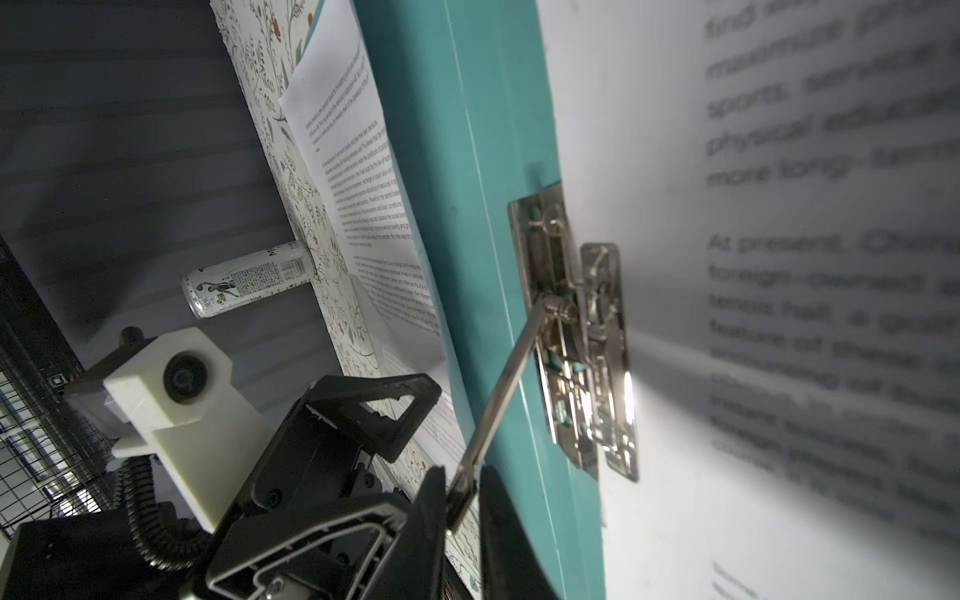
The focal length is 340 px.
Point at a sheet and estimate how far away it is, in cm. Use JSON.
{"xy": [758, 128], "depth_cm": 5.4}
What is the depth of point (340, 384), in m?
0.195
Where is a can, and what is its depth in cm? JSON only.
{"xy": [231, 284], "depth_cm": 41.6}
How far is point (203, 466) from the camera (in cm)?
15.6
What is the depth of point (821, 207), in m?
0.052
